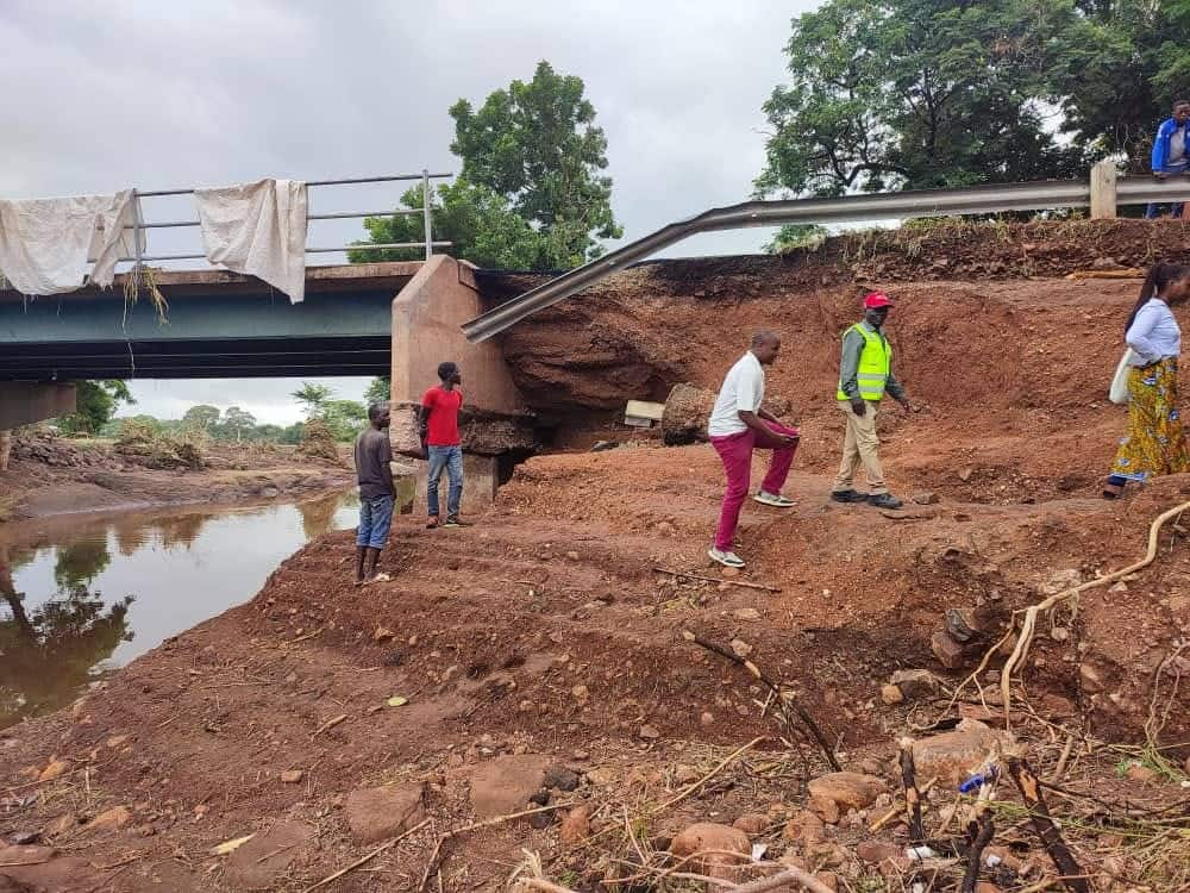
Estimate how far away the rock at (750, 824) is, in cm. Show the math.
Edges: (734, 820), (771, 826)
Real span ≈ 14.9 cm
Span in the image = √((771 - 734)² + (826 - 820)²) = 37 px
Focal length ≈ 700 px
Distance = focal length · real span / span in the image = 700 · 14.9 / 37 = 281.9 cm
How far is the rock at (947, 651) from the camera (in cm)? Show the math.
Edges: (931, 636), (962, 665)
Real span ≈ 23.7 cm
Span in the image = √((962 - 931)² + (665 - 636)²) = 42 px
Distance = focal length · real span / span in the image = 700 · 23.7 / 42 = 395.0 cm
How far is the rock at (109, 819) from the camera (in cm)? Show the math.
Edges: (88, 828), (131, 812)
Real span ≈ 26.1 cm
Span in the image = √((131 - 88)² + (828 - 812)²) = 46 px
Distance = focal length · real span / span in the image = 700 · 26.1 / 46 = 397.2 cm
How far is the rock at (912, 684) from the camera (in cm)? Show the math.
Edges: (890, 684), (940, 681)
Real span ≈ 27.0 cm
Span in the image = √((940 - 890)² + (684 - 681)²) = 50 px
Distance = focal length · real span / span in the image = 700 · 27.0 / 50 = 378.0 cm
